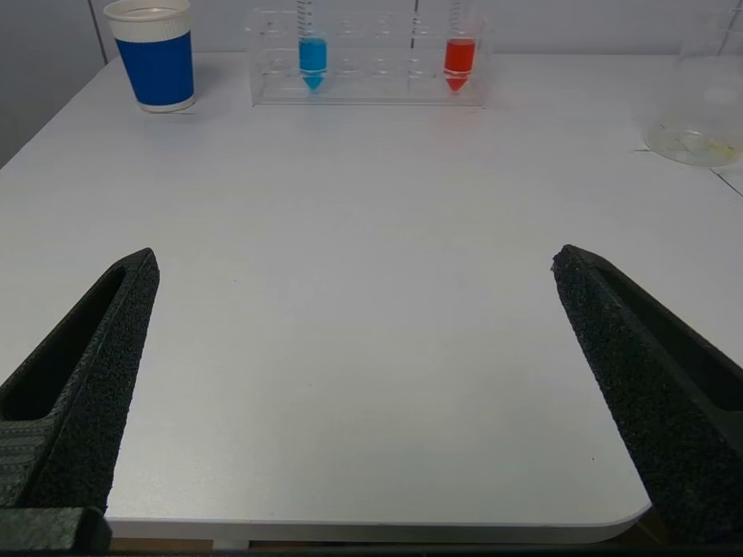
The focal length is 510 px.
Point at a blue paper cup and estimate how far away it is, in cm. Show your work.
Pixel: (152, 59)
Edges: (122, 57), (191, 53)
Apparent size = sqrt((191 - 122)^2 + (57 - 53)^2) = 69 px
Real size: about 6.4 cm
Distance from the camera = focal length * real size / apparent size = 510 * 6.4 / 69 = 47.3 cm
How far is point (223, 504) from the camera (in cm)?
21.2
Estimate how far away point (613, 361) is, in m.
0.097
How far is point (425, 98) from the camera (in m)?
0.525
